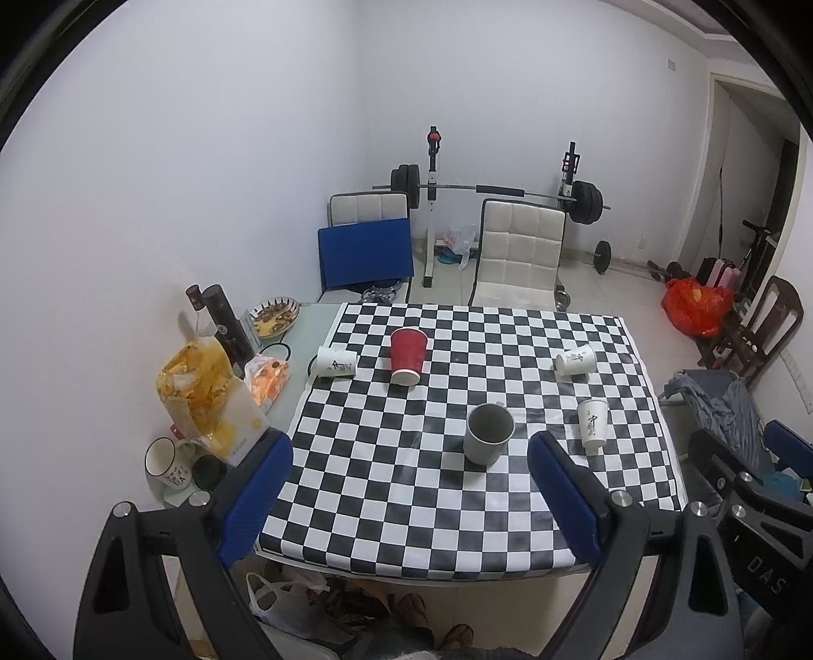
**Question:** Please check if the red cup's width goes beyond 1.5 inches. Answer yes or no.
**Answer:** yes

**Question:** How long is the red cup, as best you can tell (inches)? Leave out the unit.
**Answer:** 5.3

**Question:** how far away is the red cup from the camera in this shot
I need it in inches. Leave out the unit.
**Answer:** 27.2

